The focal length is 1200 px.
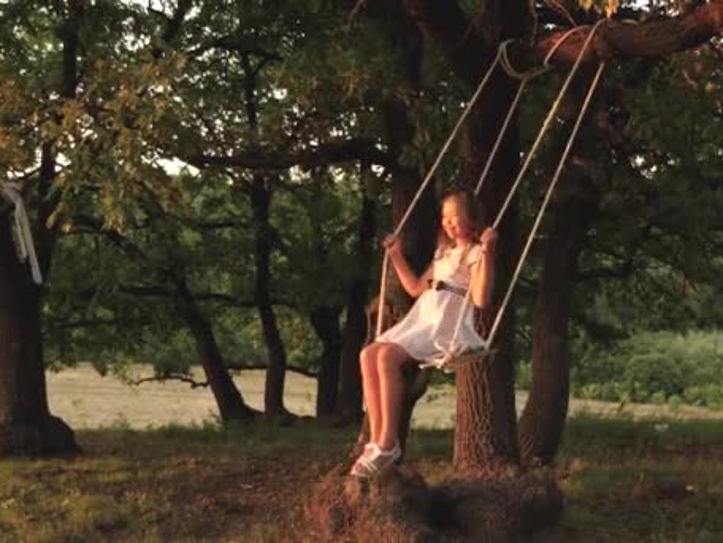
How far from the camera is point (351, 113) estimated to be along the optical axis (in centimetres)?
1108

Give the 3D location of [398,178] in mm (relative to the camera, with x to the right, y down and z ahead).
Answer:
(339, -844, 10959)

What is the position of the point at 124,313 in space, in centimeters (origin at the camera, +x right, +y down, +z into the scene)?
(-337, 60, 1714)

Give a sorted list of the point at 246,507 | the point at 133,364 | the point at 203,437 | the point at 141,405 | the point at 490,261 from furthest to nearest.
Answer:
the point at 141,405 → the point at 133,364 → the point at 203,437 → the point at 246,507 → the point at 490,261

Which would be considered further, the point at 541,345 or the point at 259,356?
the point at 259,356

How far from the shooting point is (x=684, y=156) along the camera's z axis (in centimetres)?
1243

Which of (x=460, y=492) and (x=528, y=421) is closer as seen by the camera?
(x=460, y=492)

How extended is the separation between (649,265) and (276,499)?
7870 mm

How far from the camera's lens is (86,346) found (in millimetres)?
17693

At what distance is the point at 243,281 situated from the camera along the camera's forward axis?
17165 millimetres

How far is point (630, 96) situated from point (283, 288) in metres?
6.86

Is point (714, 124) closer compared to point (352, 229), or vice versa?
point (714, 124)

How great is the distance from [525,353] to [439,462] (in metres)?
7.06

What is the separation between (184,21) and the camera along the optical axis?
41.9ft

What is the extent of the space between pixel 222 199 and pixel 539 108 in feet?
20.6

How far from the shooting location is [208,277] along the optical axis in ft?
57.7

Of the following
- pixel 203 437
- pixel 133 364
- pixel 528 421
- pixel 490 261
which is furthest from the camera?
pixel 133 364

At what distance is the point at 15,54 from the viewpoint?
13544mm

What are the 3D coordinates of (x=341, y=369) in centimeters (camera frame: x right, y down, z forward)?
(-28, 137, 1694)

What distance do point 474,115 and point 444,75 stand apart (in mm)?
2281

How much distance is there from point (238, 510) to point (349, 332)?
7.43m

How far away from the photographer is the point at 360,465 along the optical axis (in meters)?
7.38

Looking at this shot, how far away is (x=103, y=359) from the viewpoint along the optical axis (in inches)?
735
